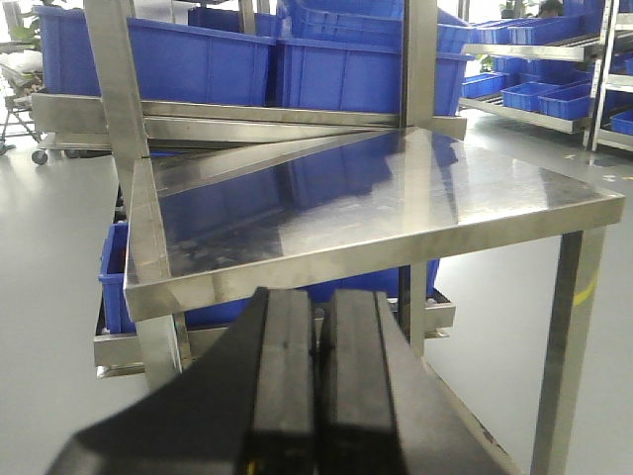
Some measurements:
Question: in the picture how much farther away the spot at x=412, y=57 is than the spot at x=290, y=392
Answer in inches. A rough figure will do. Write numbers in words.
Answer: thirty-eight inches

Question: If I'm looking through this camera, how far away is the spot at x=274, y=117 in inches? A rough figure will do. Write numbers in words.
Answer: forty inches

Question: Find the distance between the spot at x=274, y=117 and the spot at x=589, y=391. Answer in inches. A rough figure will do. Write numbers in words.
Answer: forty-three inches

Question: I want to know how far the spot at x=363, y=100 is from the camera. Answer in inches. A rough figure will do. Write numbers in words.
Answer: forty-four inches

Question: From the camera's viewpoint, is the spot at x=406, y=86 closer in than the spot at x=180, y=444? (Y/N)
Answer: N

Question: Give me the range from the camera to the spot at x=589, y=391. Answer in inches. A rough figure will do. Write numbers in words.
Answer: fifty-two inches

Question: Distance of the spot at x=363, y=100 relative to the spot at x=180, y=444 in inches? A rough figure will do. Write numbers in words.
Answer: forty-three inches

